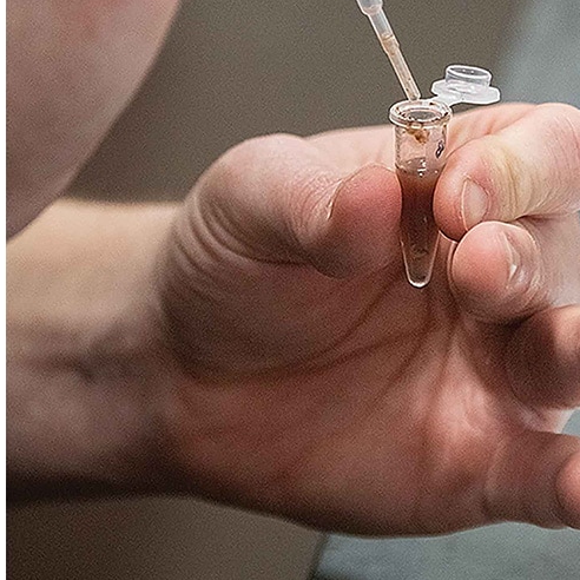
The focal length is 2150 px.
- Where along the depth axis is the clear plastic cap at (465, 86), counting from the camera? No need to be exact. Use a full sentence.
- In this image, the depth of the clear plastic cap at (465, 86) is roughly 426mm.
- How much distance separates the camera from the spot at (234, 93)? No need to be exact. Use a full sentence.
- The spot at (234, 93) appears at a camera distance of 553mm.
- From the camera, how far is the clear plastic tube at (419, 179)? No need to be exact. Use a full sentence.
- The depth of the clear plastic tube at (419, 179) is 428mm.
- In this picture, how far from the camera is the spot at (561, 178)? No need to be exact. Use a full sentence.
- As far as I can tell, the spot at (561, 178) is 442mm from the camera.
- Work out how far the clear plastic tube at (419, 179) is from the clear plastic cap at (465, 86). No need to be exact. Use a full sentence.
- In the real scene, the clear plastic tube at (419, 179) and the clear plastic cap at (465, 86) are separated by 21mm, point to point.
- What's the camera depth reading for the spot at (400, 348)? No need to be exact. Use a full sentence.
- Relative to the camera, the spot at (400, 348) sits at a depth of 480mm.
